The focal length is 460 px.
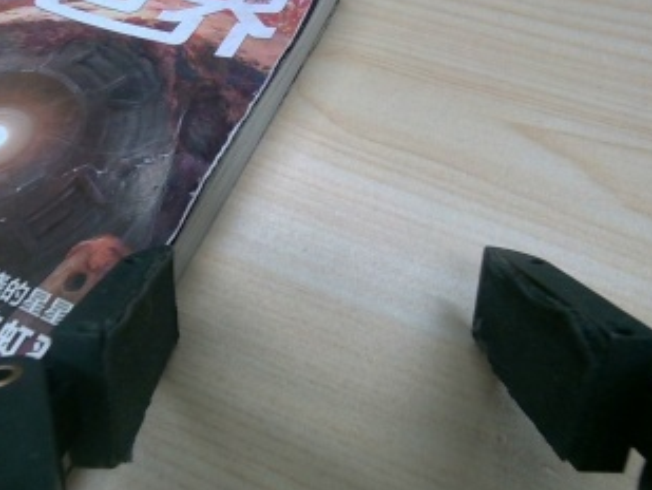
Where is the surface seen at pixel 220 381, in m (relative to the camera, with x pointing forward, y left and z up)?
(0.100, 0.023, -0.030)

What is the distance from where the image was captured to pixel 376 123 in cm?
13.6

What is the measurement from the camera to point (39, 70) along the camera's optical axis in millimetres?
132

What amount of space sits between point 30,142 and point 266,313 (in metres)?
0.083

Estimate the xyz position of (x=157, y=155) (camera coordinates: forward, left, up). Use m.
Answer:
(0.120, 0.045, 0.024)

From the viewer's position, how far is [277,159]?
0.128 metres

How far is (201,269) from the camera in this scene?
4.38 inches

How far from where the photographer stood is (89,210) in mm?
112

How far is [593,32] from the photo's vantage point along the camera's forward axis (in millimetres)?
159

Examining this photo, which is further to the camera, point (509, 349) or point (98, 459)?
point (509, 349)

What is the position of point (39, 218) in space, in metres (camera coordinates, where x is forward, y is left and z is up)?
(0.110, 0.073, 0.007)

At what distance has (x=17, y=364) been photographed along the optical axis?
57 mm

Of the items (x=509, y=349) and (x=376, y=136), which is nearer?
(x=509, y=349)

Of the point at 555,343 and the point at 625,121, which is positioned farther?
the point at 625,121

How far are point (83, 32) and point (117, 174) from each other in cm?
5.9

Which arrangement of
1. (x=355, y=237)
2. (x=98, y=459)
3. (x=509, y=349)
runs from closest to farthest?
1. (x=98, y=459)
2. (x=509, y=349)
3. (x=355, y=237)

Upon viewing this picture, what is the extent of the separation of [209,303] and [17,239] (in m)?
0.051

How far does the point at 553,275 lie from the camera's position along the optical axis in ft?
0.269

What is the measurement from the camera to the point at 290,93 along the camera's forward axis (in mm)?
139

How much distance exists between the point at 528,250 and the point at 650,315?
3.0cm

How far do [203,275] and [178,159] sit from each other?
1.28 inches

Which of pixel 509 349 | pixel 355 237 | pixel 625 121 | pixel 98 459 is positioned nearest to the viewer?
pixel 98 459

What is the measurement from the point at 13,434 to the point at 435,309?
0.287ft
